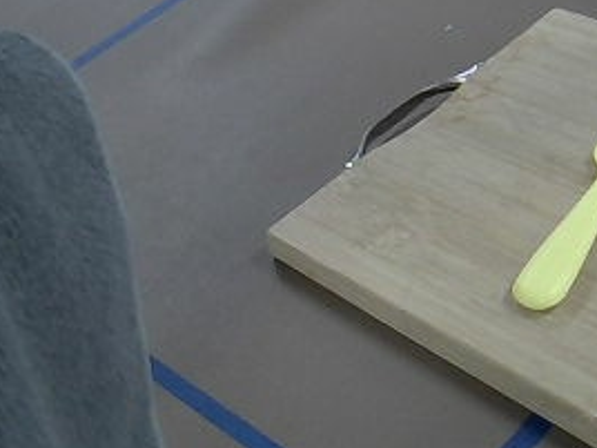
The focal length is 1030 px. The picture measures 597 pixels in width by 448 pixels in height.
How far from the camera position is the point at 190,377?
470 mm

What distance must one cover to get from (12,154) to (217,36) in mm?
452

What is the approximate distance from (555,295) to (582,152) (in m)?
0.106

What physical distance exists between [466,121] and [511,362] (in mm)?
168

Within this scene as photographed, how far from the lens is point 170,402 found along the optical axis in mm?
461

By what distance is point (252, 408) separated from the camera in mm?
451

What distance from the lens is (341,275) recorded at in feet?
1.608

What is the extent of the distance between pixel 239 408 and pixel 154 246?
0.406 ft

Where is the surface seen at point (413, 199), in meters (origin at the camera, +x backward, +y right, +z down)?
(-0.522, 0.056, -0.012)

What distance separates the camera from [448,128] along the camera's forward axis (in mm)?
561

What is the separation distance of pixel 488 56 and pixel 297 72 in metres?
0.112

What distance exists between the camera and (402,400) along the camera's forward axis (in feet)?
1.467

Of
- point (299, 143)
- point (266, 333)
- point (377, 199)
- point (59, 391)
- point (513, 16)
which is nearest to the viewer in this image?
point (59, 391)

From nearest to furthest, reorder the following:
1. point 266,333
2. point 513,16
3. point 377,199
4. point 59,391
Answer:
1. point 59,391
2. point 266,333
3. point 377,199
4. point 513,16

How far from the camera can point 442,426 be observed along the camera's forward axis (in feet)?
1.427

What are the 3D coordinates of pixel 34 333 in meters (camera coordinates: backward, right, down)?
(-0.246, -0.064, 0.027)

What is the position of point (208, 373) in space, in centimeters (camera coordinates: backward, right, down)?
(-47.0, -4.1, 6.9)

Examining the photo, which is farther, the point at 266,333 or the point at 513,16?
the point at 513,16

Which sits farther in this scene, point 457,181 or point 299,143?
point 299,143

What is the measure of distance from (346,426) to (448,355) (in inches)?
2.22

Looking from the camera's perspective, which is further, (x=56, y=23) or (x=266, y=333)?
(x=56, y=23)

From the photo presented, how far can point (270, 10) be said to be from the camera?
704 mm

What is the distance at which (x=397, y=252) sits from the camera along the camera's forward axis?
49.5 centimetres
